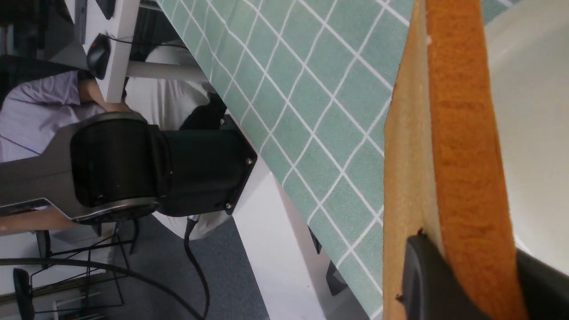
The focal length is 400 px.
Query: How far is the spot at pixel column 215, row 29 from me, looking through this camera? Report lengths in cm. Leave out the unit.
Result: 47.1
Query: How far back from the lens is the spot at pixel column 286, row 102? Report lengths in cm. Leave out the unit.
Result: 38.0
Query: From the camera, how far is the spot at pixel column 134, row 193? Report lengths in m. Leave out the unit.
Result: 0.362
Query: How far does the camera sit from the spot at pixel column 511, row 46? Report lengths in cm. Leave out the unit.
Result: 21.7
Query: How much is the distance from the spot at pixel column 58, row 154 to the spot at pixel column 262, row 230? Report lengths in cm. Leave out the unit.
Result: 21.7
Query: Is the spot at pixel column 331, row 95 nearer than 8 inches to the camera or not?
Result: No.
